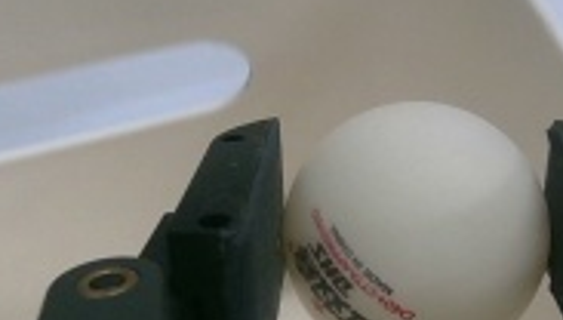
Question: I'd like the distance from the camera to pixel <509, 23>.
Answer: Approximately 12.5 centimetres

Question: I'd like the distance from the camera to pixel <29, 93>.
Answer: Approximately 28.8 centimetres

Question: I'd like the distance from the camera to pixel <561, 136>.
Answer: Approximately 10.2 centimetres

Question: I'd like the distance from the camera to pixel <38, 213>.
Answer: Approximately 20.1 centimetres

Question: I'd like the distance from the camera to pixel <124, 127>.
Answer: Approximately 18.9 centimetres

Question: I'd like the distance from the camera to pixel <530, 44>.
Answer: Approximately 12.2 centimetres

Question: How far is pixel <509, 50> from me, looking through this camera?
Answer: Approximately 12.8 centimetres

